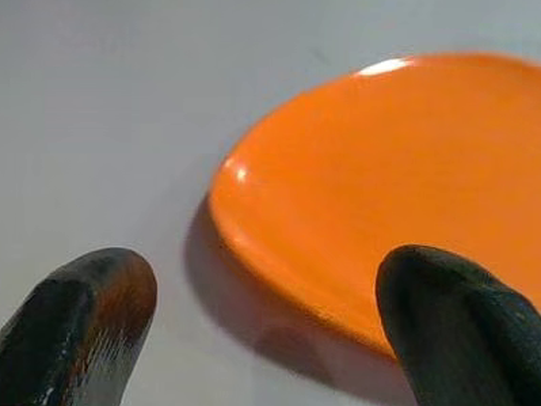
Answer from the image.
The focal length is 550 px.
Input: Pixel (98,352) or pixel (296,295): which one is farther away from the camera?
Output: Pixel (296,295).
Input: Which one is farther, camera-wise: pixel (328,353) or pixel (322,74)?
Output: Pixel (322,74).
Input: Say the depth of pixel (228,110). Report lengths in cm.
Output: Approx. 31.8 cm.
Input: Which has the larger distance to the camera, pixel (397,266) or pixel (228,352)?
Output: Pixel (228,352).
